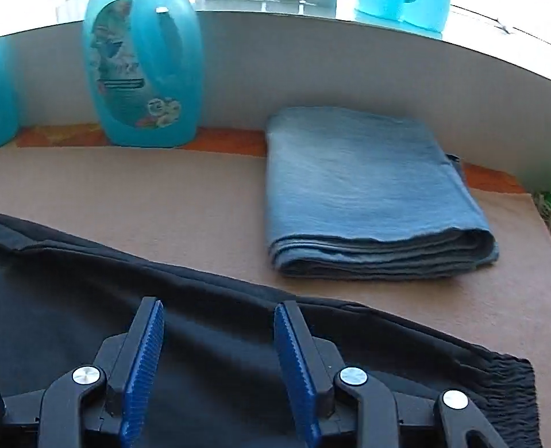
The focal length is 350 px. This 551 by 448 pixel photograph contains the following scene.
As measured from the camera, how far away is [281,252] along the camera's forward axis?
12.04 inches

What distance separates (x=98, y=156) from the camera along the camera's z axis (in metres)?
0.441

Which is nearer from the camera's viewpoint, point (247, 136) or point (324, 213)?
point (324, 213)

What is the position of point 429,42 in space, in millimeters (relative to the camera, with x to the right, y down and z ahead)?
(221, -242, 409)

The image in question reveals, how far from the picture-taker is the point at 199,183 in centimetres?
41.0

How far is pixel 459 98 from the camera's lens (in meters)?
0.454

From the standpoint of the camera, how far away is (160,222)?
0.359m

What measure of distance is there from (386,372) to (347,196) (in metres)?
0.187

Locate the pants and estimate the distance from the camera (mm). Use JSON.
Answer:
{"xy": [76, 328], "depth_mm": 242}

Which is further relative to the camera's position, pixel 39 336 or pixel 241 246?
pixel 241 246

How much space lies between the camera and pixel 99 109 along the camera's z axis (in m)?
0.429

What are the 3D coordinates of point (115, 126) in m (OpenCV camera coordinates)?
(-0.218, -0.137, 0.442)

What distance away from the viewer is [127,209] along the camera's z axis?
37.0 cm

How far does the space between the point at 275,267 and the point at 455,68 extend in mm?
385

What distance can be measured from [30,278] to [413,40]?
53.2 cm

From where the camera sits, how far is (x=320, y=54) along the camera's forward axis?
1.425 ft

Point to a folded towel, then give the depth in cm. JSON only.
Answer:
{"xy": [369, 201], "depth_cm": 36.2}

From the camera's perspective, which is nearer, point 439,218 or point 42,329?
point 42,329

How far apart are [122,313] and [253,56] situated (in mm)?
363

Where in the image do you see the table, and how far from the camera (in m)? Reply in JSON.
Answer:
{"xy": [156, 178], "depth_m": 0.413}
